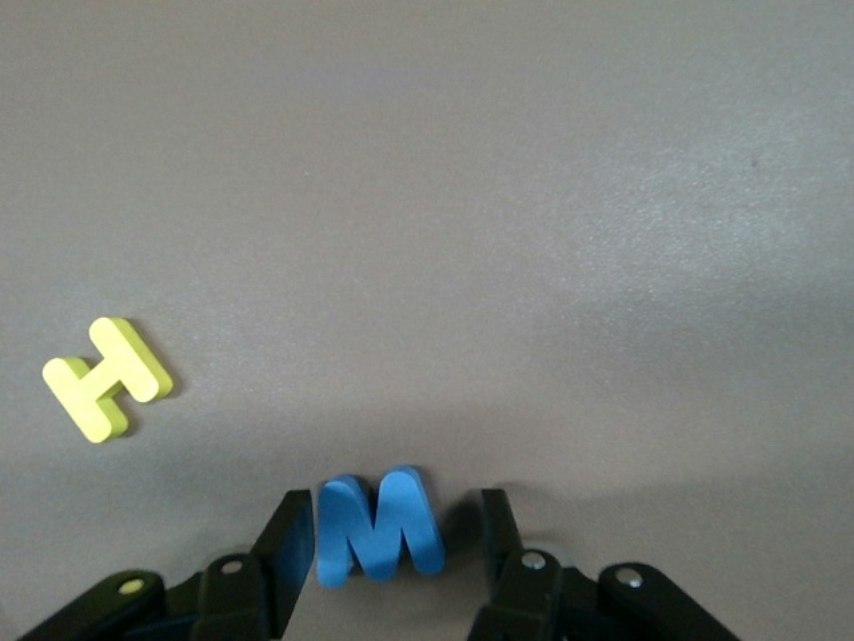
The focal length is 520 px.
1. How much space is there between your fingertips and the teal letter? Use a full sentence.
The gap from the gripper tips to the teal letter is around 17 mm.
